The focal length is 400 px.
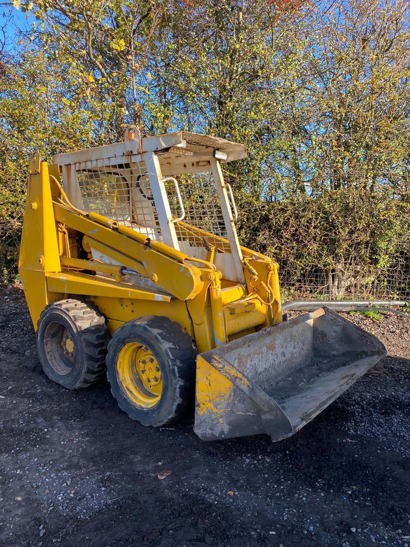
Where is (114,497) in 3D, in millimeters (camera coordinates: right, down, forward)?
(-590, 1462, 2588)

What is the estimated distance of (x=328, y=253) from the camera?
301 inches

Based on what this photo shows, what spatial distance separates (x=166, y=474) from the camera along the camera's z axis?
2.81m

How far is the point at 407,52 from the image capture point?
7.05m

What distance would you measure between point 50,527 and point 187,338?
156 centimetres

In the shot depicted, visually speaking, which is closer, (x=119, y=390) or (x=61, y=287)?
(x=119, y=390)

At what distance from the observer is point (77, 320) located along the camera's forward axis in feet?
12.8

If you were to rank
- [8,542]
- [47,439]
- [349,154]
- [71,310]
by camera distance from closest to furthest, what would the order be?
[8,542] < [47,439] < [71,310] < [349,154]

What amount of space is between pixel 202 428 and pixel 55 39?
7.91 meters

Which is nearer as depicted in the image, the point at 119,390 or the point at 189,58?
the point at 119,390

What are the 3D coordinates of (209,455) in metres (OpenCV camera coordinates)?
(0.04, 1.39, 3.03)

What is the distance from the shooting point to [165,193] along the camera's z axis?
11.7 feet

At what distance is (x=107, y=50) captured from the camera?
8398 mm

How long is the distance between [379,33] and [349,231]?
11.9 feet

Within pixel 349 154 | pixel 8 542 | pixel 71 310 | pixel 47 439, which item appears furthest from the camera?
pixel 349 154

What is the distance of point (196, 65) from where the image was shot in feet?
24.0

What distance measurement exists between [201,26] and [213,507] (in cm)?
833

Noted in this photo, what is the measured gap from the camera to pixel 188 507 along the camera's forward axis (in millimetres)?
2471

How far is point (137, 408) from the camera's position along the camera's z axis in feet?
11.2

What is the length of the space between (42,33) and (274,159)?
499 centimetres

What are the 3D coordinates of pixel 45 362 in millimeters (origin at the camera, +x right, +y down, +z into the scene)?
(-1750, 974, 4344)

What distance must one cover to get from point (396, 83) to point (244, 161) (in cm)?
294

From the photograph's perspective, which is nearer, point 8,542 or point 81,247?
point 8,542
